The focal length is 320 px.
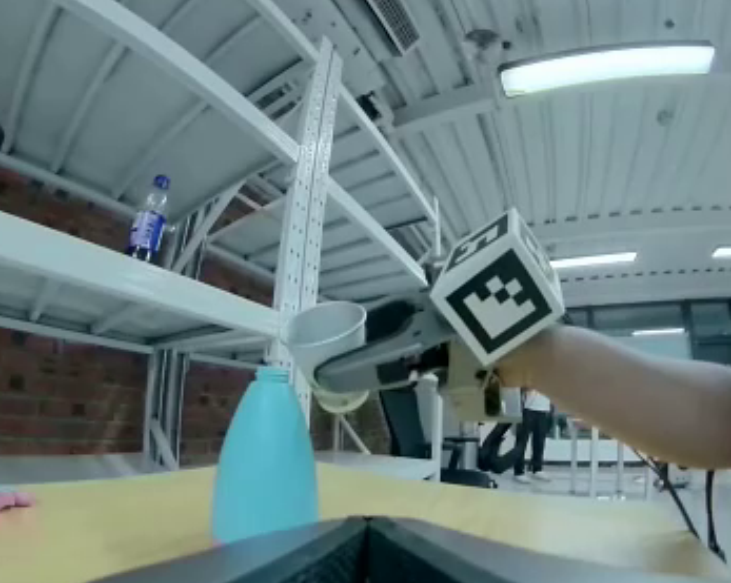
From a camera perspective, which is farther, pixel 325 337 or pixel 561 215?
pixel 561 215

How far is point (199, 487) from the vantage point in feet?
1.023

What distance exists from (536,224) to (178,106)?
3.578 m

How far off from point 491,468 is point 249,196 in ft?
9.532

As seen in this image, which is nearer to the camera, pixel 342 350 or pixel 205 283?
pixel 342 350

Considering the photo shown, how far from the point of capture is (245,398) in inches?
8.33

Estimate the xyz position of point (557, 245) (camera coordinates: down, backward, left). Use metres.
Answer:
(-0.653, -3.672, -2.358)

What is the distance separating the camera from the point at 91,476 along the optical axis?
503 mm

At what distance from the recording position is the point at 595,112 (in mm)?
1944

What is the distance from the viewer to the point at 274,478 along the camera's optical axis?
0.185 meters

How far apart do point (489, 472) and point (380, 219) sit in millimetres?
2769

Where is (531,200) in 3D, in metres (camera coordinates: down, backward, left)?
(-0.953, -3.005, -1.634)

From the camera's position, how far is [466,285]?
0.192 metres

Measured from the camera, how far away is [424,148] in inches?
100.81

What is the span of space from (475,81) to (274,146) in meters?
1.857

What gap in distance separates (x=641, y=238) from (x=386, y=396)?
383.2cm

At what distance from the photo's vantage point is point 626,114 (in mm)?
1877

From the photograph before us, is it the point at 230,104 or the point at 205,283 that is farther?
the point at 205,283

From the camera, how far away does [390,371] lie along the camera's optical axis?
0.763 feet

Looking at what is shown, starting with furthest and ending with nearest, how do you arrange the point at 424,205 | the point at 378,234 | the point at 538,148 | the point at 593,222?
the point at 593,222 > the point at 538,148 > the point at 424,205 > the point at 378,234

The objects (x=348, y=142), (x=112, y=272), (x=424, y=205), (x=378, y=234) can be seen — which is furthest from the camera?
(x=424, y=205)

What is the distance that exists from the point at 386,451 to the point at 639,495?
2227 mm

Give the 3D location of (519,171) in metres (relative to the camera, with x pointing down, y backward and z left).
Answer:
(-1.098, -2.660, -1.328)
